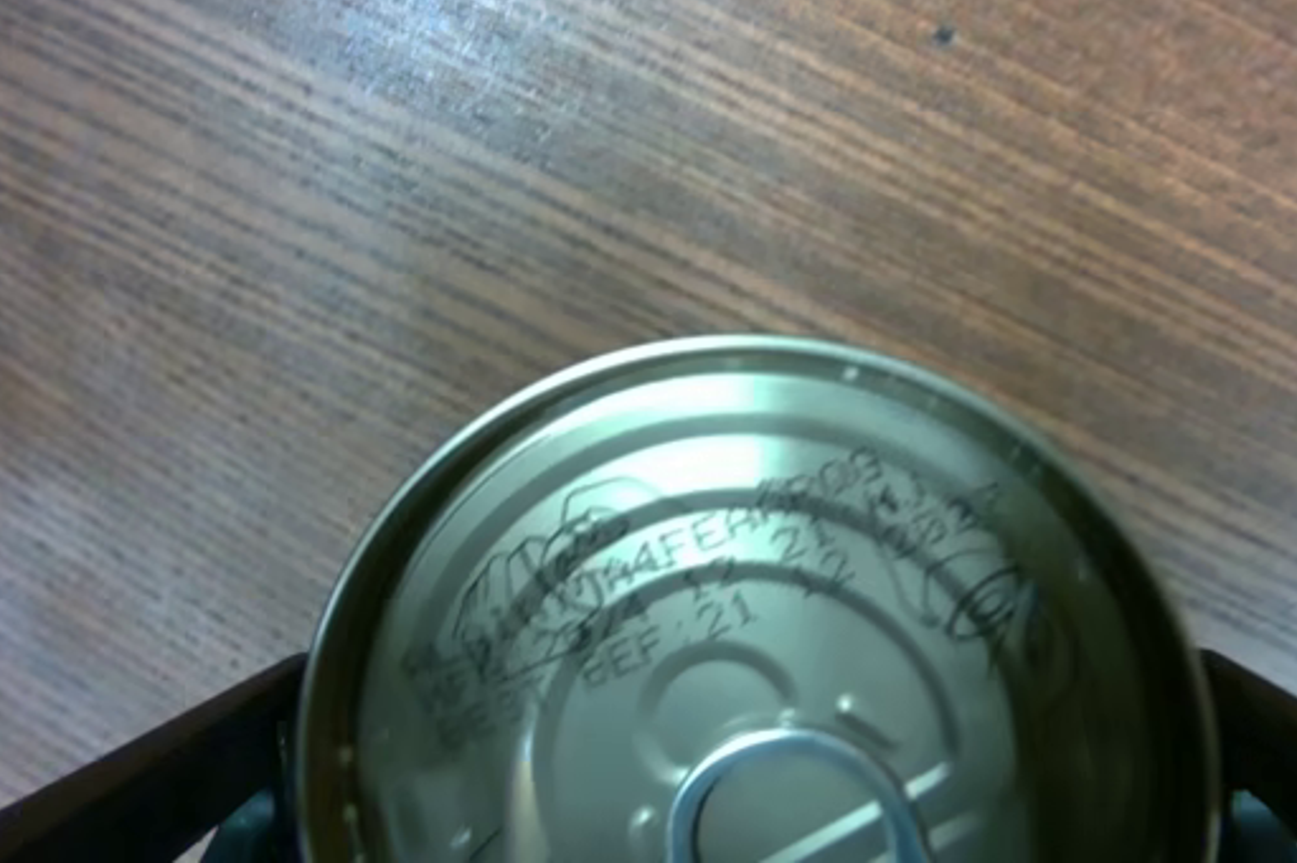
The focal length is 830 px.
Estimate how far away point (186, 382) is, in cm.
10.4
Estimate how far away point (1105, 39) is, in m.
0.10
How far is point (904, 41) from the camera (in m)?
0.10
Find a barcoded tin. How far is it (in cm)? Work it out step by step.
Pixel: (750, 620)
Endpoints: (331, 600), (1163, 600)
Size in the image = 1163 - 331 = 832 px
Real size ≈ 8.0 cm
Distance = focal length × real size / size in the image = 830 × 8.0 / 832 = 8.0 cm
